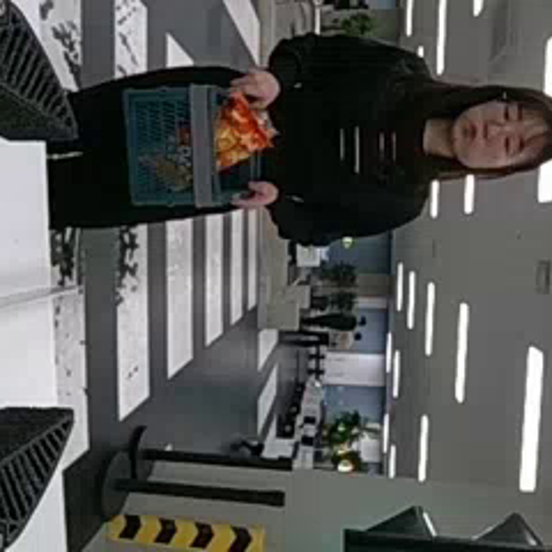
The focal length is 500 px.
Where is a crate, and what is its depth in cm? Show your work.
Pixel: (171, 113)
Endpoints: (189, 86), (195, 205)
Span in the image = sqrt((195 - 189)**2 + (205 - 86)**2) = 119 px
True span ~ 20.4 cm
Depth = focal length * true span / span in the image = 500 * 20.4 / 119 = 85.7 cm
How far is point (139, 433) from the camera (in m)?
2.90
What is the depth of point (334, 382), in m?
14.68
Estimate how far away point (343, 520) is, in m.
2.58
